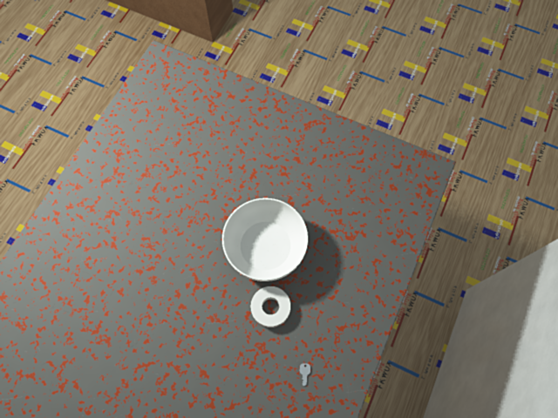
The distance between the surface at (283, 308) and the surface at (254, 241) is 5.6 inches.
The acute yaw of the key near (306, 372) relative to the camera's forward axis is 5°.
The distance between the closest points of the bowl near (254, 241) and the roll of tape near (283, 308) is 0.5 inches.
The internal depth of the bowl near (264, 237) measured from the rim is 2.0 inches.
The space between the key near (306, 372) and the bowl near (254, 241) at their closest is 6.0 inches.
